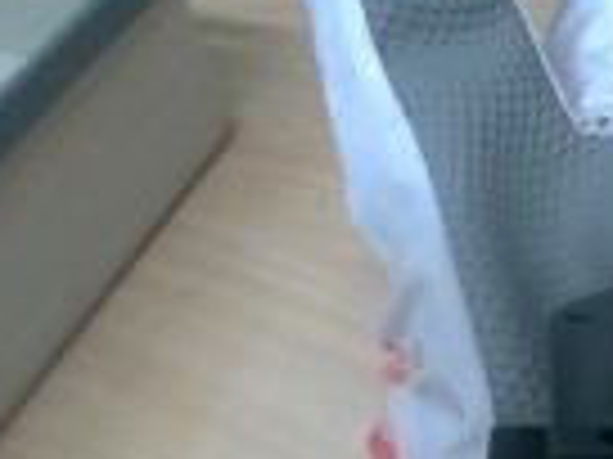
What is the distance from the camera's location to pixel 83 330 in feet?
1.222

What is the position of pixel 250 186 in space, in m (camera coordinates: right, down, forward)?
(-0.020, -0.016, 0.399)

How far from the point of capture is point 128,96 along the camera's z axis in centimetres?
36.6

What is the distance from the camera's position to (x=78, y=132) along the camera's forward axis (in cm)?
34.9

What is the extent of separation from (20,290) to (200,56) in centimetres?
11.1

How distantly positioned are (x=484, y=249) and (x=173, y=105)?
0.284m

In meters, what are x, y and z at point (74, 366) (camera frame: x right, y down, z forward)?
(-0.077, 0.048, 0.361)

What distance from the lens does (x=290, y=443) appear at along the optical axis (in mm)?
310

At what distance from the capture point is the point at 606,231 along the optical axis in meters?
0.126

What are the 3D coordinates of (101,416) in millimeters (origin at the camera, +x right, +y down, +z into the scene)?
(-65, 62, 343)

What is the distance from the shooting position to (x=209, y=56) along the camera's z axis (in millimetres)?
397

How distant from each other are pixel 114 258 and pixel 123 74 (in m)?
0.066

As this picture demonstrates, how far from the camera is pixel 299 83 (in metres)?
0.435

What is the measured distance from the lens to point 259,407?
0.324 m

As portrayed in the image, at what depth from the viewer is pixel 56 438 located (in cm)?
34.2
